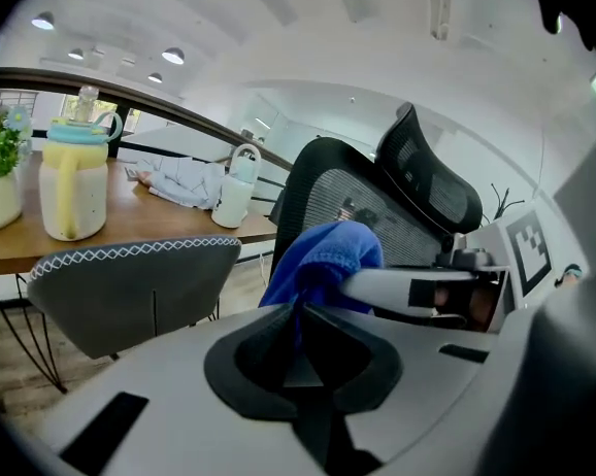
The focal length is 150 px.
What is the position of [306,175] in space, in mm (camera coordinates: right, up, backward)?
(11, 78, -185)

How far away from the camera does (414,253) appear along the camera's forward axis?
0.299 meters

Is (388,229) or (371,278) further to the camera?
(388,229)

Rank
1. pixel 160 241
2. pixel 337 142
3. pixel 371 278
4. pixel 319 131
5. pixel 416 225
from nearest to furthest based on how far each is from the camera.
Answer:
pixel 371 278 < pixel 160 241 < pixel 337 142 < pixel 416 225 < pixel 319 131

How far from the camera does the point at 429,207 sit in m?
0.264

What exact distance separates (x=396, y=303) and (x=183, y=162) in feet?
2.470

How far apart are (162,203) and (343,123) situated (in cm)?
383.6

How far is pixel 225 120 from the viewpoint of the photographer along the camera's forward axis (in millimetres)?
2570

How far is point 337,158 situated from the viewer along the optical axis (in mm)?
194

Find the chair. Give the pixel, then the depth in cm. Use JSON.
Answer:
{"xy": [351, 210], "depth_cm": 22.0}

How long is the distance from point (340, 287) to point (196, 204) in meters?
0.446

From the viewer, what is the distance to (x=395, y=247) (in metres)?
0.275

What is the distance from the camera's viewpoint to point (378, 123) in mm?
2436

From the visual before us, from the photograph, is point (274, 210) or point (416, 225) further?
point (274, 210)

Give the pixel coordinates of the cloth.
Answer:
(323, 263)

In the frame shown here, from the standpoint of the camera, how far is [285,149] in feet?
12.767

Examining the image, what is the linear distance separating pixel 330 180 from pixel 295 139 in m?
4.356

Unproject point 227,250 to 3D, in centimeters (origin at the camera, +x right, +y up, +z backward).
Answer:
(-11.1, -2.1, -23.2)

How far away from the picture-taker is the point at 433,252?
0.322m
